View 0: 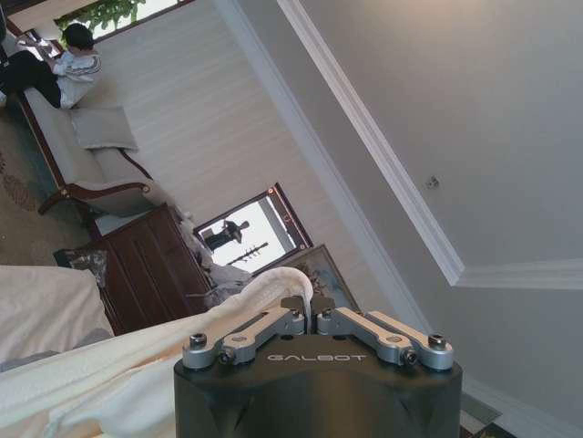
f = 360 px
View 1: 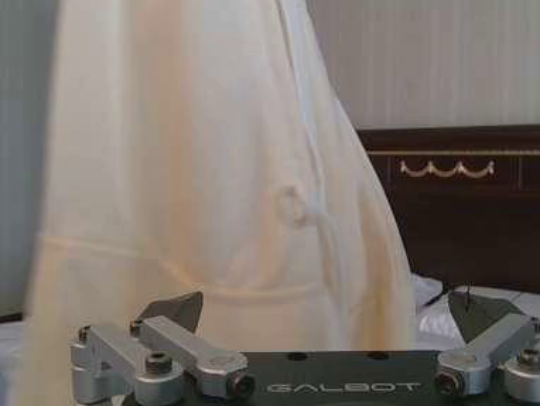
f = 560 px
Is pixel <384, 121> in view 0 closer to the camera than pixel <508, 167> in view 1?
no
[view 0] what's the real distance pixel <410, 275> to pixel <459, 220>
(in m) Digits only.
1.04
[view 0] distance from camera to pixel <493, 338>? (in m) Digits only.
2.44
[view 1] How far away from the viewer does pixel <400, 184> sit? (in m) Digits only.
2.03
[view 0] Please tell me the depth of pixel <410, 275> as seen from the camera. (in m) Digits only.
3.25
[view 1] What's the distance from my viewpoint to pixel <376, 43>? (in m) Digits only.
2.13
